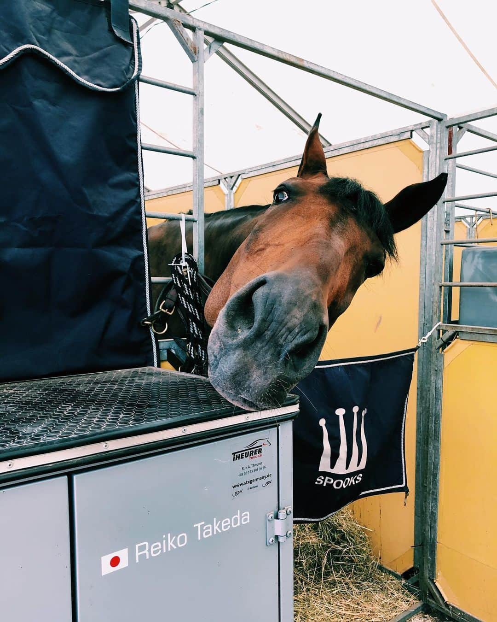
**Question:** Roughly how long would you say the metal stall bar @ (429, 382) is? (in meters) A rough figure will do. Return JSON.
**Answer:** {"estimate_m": 2.2}

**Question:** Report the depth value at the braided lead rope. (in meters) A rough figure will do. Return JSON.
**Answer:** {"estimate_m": 1.8}

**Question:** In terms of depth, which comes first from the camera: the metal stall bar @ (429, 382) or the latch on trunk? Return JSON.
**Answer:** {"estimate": "latch on trunk"}

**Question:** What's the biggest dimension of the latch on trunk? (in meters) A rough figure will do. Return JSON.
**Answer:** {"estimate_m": 0.1}

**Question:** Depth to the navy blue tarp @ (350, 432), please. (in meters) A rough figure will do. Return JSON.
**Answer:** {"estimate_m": 2.2}

